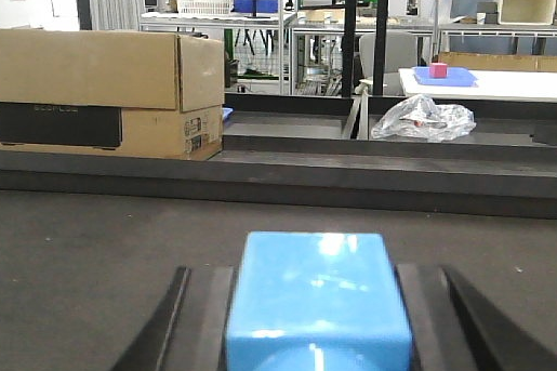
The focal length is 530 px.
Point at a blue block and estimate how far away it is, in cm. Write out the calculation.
Pixel: (318, 323)
Endpoints: (226, 334), (411, 334)
Size in pixels = 411 − 226 = 185 px
Real size ≈ 2.9 cm
Distance = focal length × real size / size in pixels = 530 × 2.9 / 185 = 8.3 cm
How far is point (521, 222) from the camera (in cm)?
84.5
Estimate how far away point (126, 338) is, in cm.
58.7
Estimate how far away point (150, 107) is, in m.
0.906
